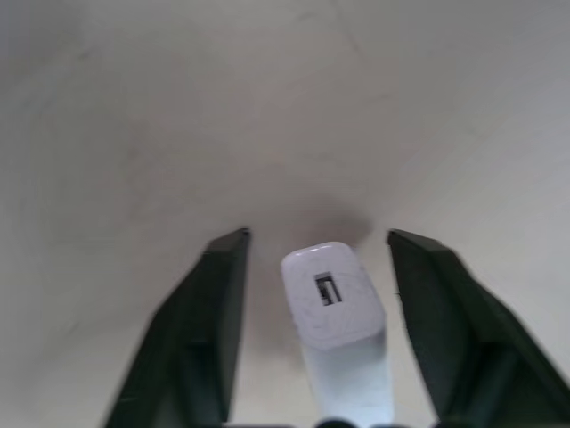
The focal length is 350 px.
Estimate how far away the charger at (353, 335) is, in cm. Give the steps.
Actual span ≈ 2.0 cm
Edge pixels: (303, 349), (385, 327)
Span in the image = √((385 − 303)² + (349 − 327)²) = 85 px
Distance = focal length × actual span / span in the image = 350 × 2.0 / 85 = 8.2 cm
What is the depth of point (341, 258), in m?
0.10
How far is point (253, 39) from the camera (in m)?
0.09
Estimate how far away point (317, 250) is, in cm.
9.9
